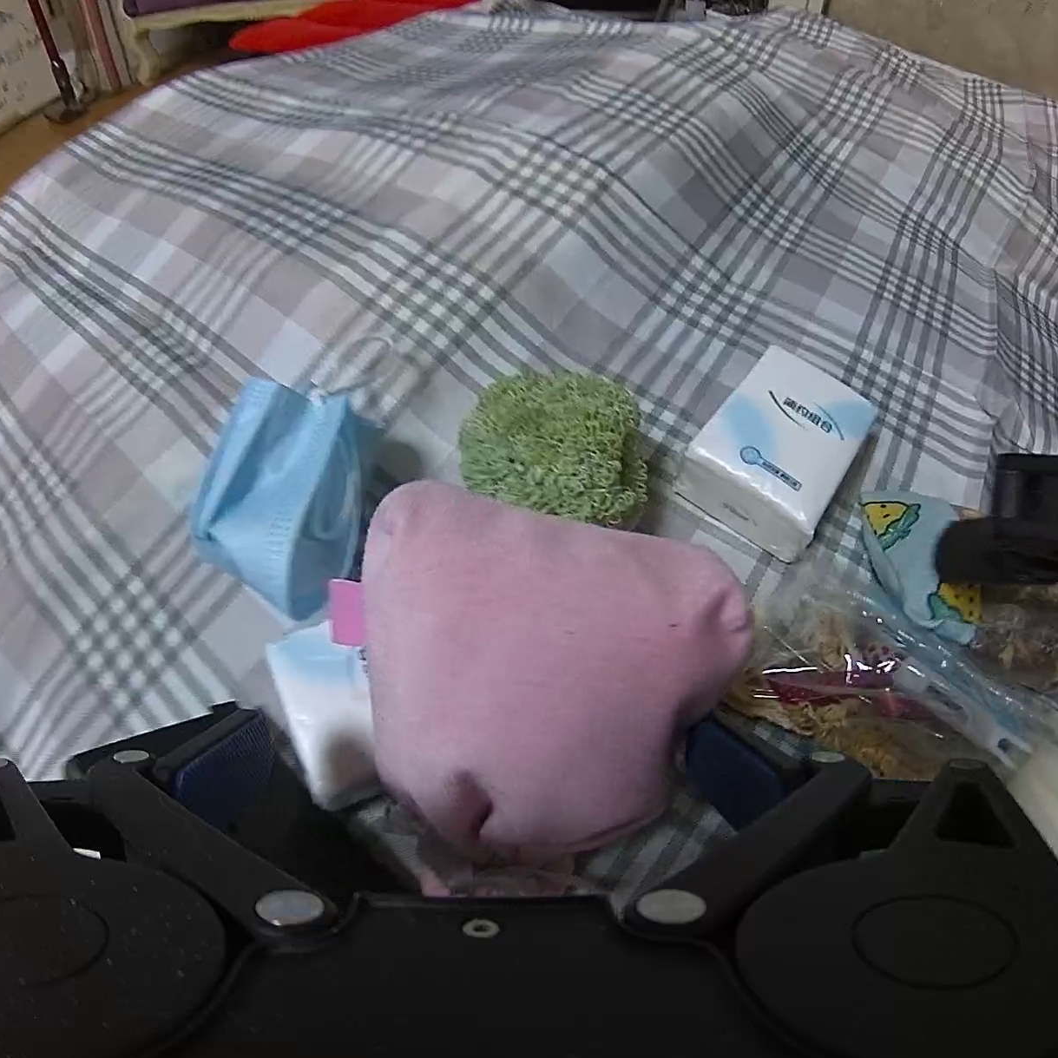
**Reading this photo right to left, which comes first, the white tissue pack or the pink pouch?
A. the pink pouch
B. the white tissue pack**
A

**If both were identical tools, which would look larger to this wrist camera, the pink pouch or the white tissue pack?
A. the pink pouch
B. the white tissue pack**
A

**To get the white tissue pack out of the picture by the shortest sideways route, do I slide it right or left?
A. left
B. right**
A

**After rotating the frame by 180°, which direction from the pink pouch, left or right, would you look to find the folded blue face mask?
A. left
B. right**
B

**When rendering a z-buffer whose values increase with distance from the camera, which has the larger value, the white tissue pack or the pink pouch?
A. the pink pouch
B. the white tissue pack**
B

